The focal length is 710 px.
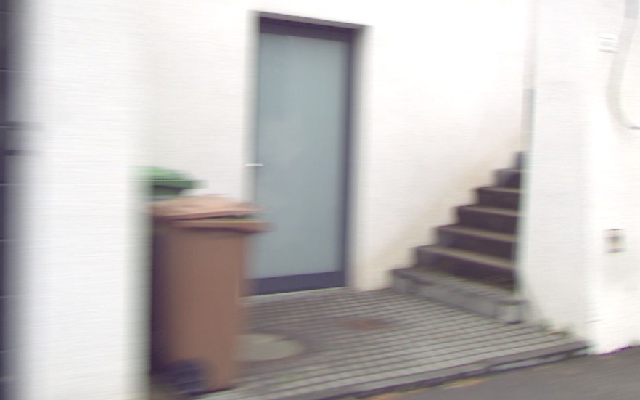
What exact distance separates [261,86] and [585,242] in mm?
2694

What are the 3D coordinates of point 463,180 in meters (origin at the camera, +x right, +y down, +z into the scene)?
(1.37, -0.19, 7.00)

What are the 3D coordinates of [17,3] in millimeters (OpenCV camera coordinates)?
(-1296, -805, 2947)

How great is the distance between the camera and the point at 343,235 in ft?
20.8

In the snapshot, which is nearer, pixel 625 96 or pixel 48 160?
pixel 48 160

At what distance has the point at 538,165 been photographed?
17.2 ft

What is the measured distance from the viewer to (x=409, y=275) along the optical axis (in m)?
6.31

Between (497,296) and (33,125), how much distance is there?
3.74 m

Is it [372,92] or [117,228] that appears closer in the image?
[117,228]

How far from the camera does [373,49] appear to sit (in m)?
6.22

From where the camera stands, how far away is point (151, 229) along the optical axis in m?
3.66

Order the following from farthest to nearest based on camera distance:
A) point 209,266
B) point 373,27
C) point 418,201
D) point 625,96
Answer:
point 418,201
point 373,27
point 625,96
point 209,266

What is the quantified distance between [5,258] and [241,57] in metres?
2.76

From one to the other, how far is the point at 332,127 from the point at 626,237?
2460 millimetres

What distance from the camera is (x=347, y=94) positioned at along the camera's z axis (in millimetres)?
6280

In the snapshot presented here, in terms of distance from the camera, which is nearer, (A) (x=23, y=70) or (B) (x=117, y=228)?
(A) (x=23, y=70)

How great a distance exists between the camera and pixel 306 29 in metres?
5.97

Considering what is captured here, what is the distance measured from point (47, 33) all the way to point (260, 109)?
9.65 ft

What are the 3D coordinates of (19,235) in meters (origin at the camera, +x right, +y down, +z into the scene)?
(-1.31, 0.15, 3.04)

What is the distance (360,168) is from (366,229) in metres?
0.52

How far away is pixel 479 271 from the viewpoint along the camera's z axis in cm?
587

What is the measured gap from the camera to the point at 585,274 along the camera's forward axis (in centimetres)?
503

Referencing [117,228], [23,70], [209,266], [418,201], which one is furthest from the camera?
[418,201]
